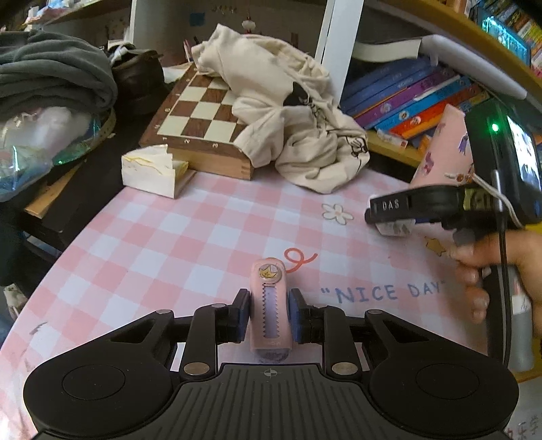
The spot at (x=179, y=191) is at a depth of 27.2 centimetres.
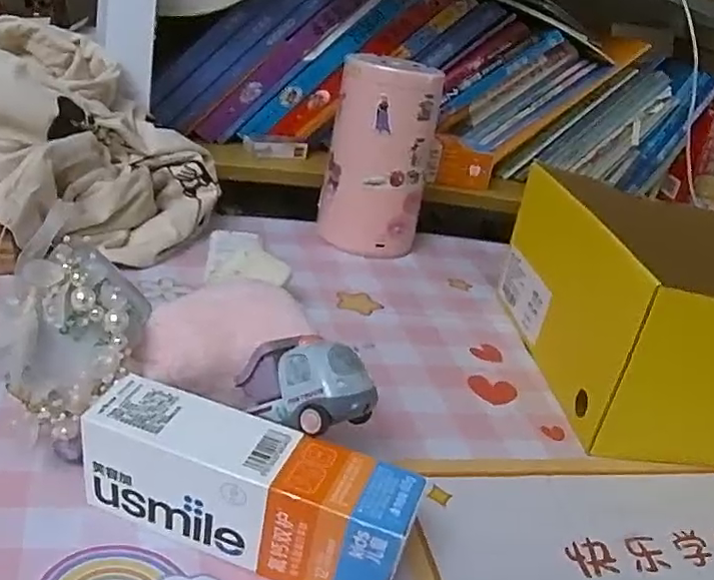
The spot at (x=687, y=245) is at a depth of 62.5 centimetres.
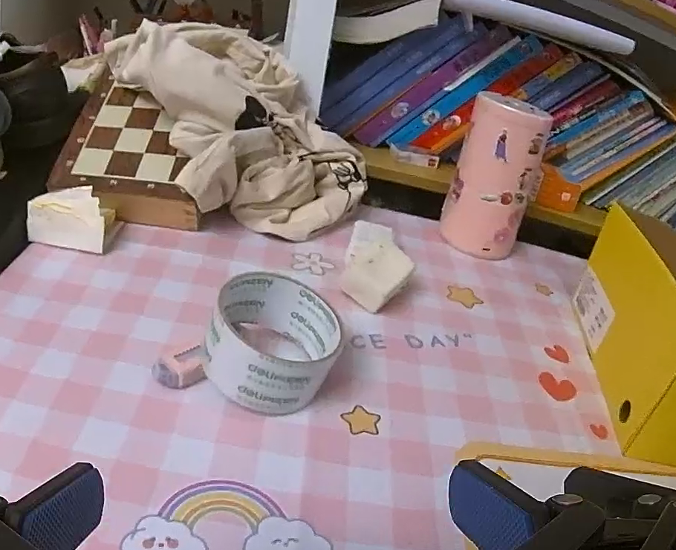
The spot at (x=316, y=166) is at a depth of 57.9 centimetres.
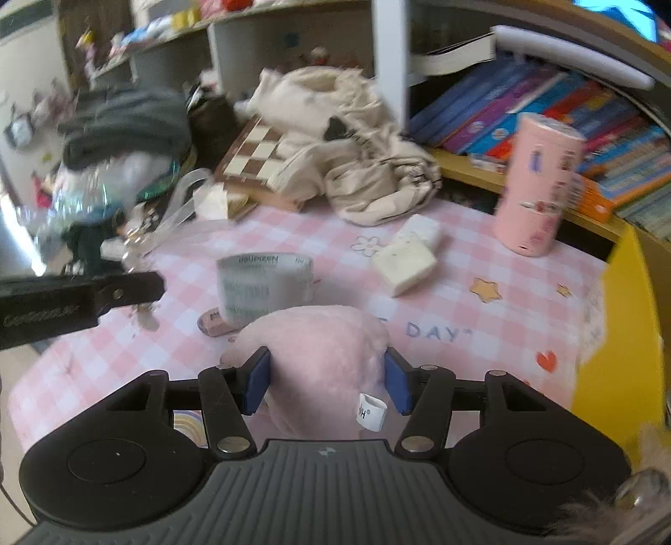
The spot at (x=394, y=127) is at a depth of 39.4 centimetres.
